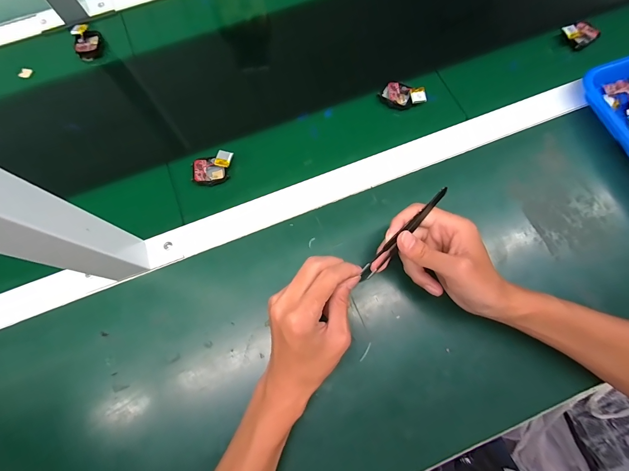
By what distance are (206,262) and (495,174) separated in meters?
0.375

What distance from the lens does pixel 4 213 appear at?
0.193 metres

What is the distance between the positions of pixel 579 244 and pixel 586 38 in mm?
324

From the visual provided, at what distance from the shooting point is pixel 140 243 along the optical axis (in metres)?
0.358

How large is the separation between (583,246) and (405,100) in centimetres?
28.5

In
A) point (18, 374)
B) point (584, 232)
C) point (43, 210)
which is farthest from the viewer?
point (584, 232)

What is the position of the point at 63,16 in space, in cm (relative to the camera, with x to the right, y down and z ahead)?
(-38.3, -33.3, 45.8)

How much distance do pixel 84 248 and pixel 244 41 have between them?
1.023 meters

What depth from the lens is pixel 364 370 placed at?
0.325 metres

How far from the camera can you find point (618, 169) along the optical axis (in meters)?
0.402

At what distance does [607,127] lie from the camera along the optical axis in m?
0.403

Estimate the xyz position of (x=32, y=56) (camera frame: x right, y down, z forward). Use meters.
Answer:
(-0.432, -0.275, 0.461)

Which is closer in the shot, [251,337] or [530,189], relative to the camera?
[251,337]

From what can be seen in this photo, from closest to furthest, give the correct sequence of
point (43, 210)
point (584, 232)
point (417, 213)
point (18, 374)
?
point (43, 210), point (417, 213), point (18, 374), point (584, 232)

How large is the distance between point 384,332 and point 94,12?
2.130ft

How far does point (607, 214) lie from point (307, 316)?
400mm

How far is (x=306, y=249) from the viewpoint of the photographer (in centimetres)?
36.3

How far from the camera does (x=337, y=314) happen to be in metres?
0.285

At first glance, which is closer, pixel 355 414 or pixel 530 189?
pixel 355 414

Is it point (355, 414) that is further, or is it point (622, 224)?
point (622, 224)

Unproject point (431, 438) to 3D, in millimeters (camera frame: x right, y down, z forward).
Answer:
(120, 209, 308)

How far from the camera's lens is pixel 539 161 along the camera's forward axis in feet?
1.281

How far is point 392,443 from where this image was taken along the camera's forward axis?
1.011 feet
